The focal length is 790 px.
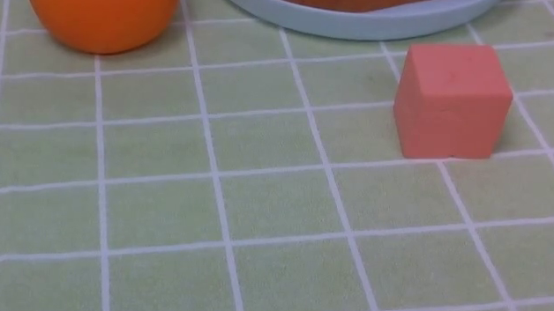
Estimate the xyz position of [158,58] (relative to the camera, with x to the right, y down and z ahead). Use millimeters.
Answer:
(-61, -50, 413)

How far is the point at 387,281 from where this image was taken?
306mm

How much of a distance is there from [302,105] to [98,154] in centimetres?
10.3

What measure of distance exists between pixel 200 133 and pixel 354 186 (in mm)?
74

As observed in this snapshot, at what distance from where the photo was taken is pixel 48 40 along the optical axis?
16.43 inches

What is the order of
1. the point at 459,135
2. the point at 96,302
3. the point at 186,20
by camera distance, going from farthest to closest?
the point at 186,20 → the point at 459,135 → the point at 96,302

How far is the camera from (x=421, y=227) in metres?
0.331

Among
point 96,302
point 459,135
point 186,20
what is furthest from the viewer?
point 186,20

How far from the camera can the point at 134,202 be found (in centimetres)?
32.8

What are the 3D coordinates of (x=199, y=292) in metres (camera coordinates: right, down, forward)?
(-0.028, 0.051, 0.293)

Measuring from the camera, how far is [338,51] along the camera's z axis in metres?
0.427

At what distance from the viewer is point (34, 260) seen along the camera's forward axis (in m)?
0.297

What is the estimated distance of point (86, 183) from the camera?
33.4 centimetres

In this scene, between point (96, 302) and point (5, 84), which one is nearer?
point (96, 302)

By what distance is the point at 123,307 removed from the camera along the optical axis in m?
0.283

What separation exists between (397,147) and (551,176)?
0.214 ft

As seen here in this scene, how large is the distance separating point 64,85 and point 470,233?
0.202 meters

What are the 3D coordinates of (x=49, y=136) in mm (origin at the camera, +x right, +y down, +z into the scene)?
(-103, -9, 356)

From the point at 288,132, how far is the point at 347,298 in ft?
0.330

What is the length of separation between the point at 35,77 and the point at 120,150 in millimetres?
73

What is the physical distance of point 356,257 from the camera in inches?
12.39

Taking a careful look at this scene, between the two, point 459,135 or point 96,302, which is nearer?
point 96,302

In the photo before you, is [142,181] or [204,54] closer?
[142,181]
